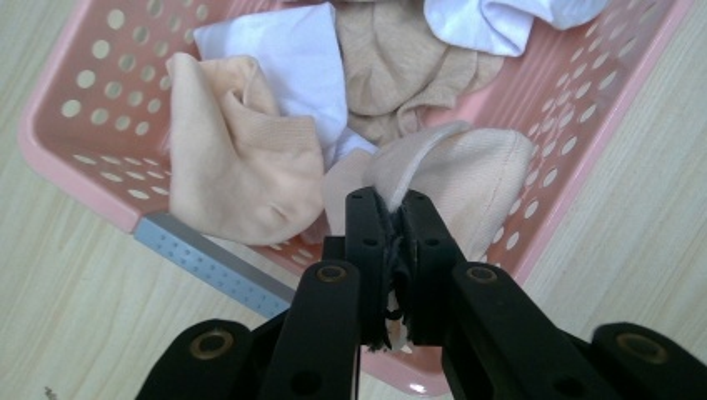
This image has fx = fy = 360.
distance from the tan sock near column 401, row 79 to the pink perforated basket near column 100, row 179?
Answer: around 6.0 in
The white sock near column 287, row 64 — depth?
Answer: around 7.9 in
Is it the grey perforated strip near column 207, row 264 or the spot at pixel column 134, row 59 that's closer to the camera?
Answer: the grey perforated strip near column 207, row 264
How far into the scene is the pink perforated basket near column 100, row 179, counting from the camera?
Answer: around 6.1 in
